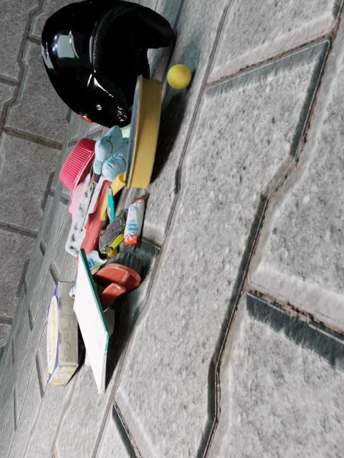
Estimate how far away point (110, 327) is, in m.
1.05
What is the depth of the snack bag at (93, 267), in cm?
112.9
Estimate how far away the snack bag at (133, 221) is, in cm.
103.3
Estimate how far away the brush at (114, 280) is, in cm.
96.3
